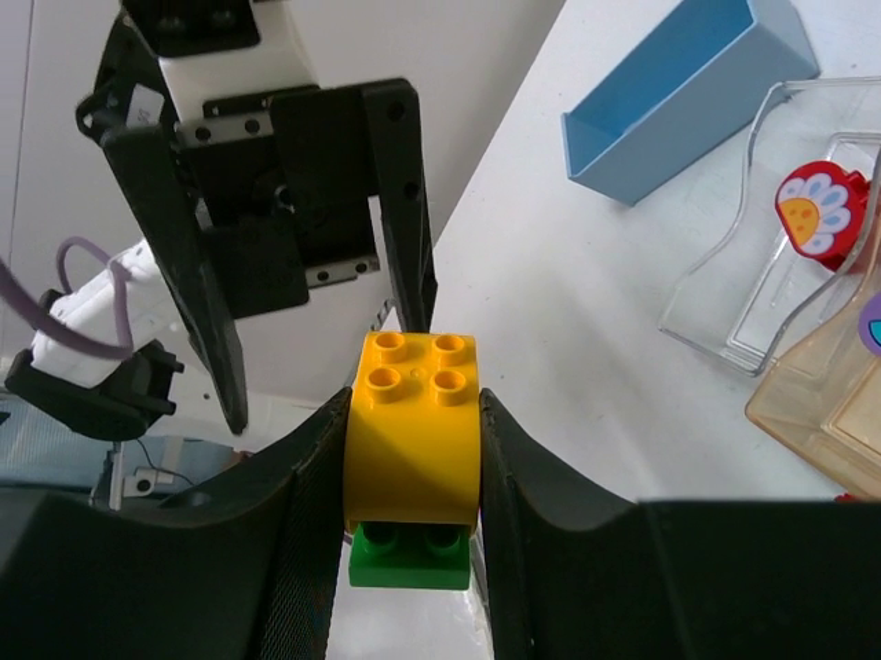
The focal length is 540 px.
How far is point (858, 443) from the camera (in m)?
0.29
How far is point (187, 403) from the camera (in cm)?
54.3
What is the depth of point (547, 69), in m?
0.67
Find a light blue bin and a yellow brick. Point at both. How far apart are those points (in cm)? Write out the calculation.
Light blue bin: pixel (693, 83), depth ≈ 36.3 cm
Yellow brick: pixel (415, 415), depth ≈ 12.6 cm
Offset in the image plane ≈ 26.1 cm
Depth offset = 36.3 - 12.6 = 23.7 cm
Straight-line distance = √(offset in the image plane² + depth offset²) = √(26.1² + 23.7²) = 35.3 cm
